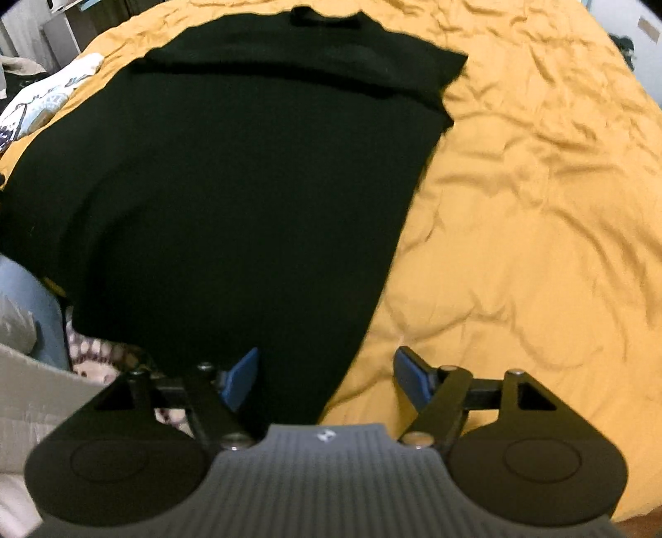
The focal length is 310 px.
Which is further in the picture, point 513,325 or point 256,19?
point 256,19

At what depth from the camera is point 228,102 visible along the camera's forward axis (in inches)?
10.32

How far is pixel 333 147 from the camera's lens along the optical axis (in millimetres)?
224

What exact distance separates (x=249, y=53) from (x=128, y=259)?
0.315m

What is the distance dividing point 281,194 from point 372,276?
0.271 ft

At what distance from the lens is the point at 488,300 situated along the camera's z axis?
0.541ft

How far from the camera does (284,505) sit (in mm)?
39

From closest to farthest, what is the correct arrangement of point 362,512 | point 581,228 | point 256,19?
point 362,512 → point 581,228 → point 256,19

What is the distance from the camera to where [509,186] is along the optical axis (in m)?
0.234

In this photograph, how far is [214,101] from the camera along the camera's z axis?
10.46 inches

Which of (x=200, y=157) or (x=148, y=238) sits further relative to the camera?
(x=200, y=157)

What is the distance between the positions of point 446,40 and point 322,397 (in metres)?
0.600

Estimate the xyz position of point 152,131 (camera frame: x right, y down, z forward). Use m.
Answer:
(-0.166, -0.140, 0.237)

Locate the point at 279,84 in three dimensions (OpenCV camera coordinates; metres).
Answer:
(-0.053, -0.213, 0.289)

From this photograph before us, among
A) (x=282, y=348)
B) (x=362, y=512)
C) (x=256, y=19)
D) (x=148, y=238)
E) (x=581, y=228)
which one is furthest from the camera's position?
(x=256, y=19)

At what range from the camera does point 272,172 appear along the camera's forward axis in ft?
0.687

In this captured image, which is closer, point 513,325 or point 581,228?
point 513,325

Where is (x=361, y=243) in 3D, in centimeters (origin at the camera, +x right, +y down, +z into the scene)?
(2.0, -2.0, 17.9)

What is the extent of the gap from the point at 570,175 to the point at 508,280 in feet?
0.590

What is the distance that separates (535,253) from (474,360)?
0.115 m

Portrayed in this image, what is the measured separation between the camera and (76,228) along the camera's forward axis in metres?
0.185

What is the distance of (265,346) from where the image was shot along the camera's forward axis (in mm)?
154

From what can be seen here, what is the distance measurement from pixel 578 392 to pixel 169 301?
251 mm
